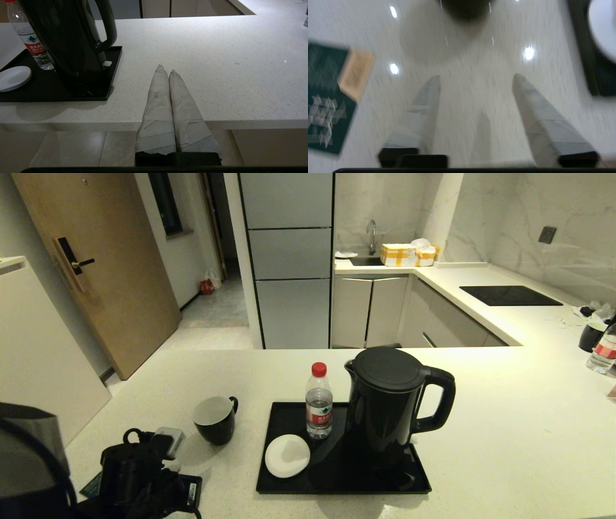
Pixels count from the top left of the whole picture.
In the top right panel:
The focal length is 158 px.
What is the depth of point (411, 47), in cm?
20.3
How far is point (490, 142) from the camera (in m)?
0.172
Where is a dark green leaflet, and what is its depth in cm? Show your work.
Position in the image: (327, 96)
Endpoints: (332, 47), (332, 152)
Size in pixels = 152 - 47 = 105 px
Physical size ≈ 13.5 cm
Distance = focal length * physical size / size in pixels = 158 * 13.5 / 105 = 20.3 cm
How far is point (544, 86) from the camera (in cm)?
18.1
